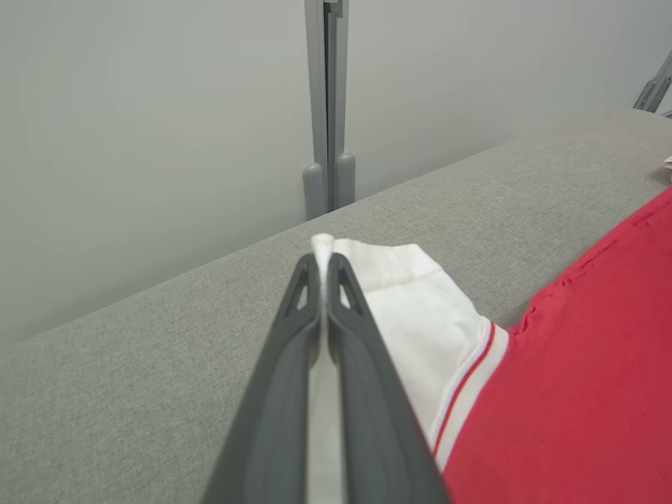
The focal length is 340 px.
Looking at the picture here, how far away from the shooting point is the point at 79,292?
0.561 metres

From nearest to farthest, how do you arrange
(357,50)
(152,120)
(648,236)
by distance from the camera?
(648,236)
(152,120)
(357,50)

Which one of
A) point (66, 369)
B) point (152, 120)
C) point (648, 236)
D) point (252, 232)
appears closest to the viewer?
point (66, 369)

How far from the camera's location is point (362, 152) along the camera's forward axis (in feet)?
2.189

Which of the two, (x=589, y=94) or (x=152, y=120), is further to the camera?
(x=589, y=94)

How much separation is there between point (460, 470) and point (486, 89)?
719 millimetres

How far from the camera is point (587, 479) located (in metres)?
0.187

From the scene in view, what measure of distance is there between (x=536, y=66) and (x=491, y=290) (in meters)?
0.682

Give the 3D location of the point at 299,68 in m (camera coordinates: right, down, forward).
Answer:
(-0.053, -0.268, 0.488)

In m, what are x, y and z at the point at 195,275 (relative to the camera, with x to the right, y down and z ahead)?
(-0.131, 0.022, 0.318)

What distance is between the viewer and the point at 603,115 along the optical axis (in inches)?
19.43

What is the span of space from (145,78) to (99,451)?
1.307 feet

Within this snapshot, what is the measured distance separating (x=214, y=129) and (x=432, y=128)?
44.2 cm

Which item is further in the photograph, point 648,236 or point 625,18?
point 625,18

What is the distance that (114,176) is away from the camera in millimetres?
463

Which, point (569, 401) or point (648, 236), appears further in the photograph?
point (648, 236)

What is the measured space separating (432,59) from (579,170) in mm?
332

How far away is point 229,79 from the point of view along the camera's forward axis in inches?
17.72

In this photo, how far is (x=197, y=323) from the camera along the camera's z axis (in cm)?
27.5

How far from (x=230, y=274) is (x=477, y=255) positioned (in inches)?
8.75

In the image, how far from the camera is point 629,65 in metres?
0.854

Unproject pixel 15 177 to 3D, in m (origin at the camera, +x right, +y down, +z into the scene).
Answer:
(-0.399, -0.093, 0.402)

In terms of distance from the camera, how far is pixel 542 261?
29.4 cm
